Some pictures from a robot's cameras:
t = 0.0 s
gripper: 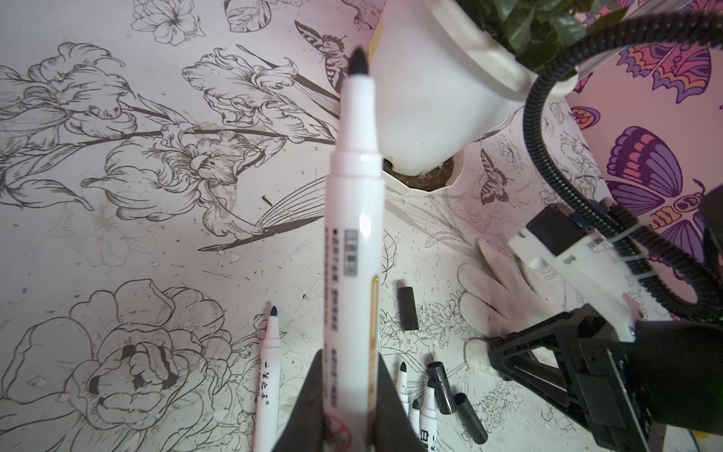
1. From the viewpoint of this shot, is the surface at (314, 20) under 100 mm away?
No.
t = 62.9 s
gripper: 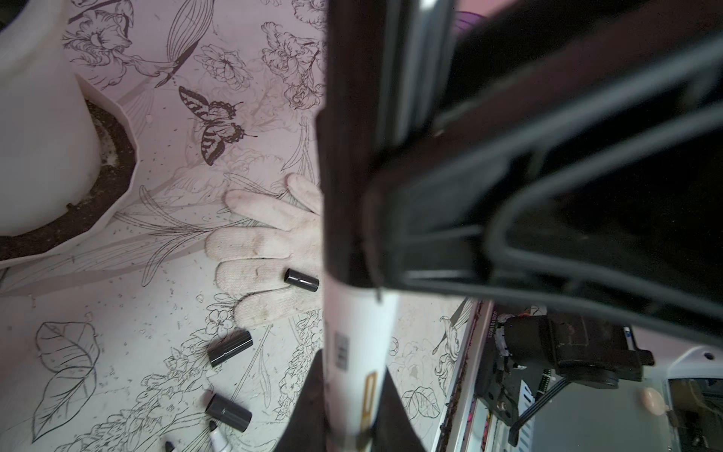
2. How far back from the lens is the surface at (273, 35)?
369 mm.
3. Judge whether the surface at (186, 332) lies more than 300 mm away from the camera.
No.
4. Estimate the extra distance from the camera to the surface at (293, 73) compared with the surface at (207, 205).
114 mm.
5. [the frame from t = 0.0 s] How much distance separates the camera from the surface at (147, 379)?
148 mm.
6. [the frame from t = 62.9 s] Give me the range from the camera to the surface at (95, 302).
189 mm.
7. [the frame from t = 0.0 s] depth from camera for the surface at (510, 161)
390 mm.
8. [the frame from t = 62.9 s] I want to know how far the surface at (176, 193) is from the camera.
240 mm.
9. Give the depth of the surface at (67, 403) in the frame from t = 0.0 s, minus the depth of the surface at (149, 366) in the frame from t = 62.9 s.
-60 mm.
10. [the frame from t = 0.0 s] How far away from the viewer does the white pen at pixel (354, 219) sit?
52 mm.
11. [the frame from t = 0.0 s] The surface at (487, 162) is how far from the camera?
364 mm.
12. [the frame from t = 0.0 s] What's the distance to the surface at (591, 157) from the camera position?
525 mm.
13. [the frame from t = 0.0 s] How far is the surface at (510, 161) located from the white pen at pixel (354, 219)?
429 mm.
